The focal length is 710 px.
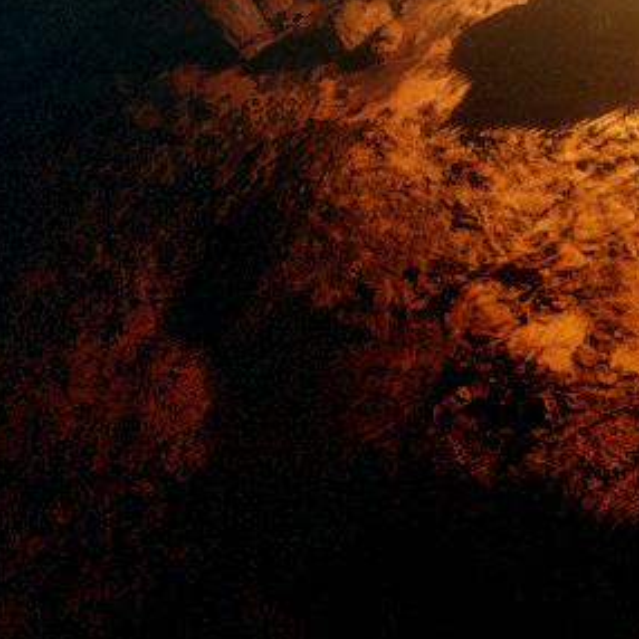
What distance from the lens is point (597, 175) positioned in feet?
8.86

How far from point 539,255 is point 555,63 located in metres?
1.03

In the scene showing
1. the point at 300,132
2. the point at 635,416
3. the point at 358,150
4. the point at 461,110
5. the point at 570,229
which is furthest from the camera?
the point at 300,132

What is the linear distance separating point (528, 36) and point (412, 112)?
689mm

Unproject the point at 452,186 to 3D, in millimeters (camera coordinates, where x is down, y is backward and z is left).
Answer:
(-587, -3014, -588)

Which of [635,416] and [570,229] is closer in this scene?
[635,416]

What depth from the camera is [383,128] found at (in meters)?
3.39

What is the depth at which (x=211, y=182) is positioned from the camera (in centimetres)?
425

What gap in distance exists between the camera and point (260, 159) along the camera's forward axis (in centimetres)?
409

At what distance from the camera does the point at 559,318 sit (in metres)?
2.37

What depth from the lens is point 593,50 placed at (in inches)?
119

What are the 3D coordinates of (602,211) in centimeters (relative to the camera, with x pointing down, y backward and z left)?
(-42, -260, -109)

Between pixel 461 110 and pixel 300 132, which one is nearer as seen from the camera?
pixel 461 110

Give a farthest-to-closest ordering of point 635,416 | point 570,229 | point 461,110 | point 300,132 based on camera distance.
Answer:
point 300,132
point 461,110
point 570,229
point 635,416

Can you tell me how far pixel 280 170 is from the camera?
3.83 m

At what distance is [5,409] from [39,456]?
0.44 meters

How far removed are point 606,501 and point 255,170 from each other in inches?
106

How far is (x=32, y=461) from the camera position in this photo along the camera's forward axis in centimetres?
358

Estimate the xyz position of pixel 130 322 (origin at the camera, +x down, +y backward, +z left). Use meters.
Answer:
(-0.01, -3.86, 0.95)

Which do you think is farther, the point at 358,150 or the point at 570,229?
the point at 358,150

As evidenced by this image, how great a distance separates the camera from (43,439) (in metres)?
3.65

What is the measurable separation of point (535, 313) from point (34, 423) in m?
2.54

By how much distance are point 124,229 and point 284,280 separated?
1608 millimetres
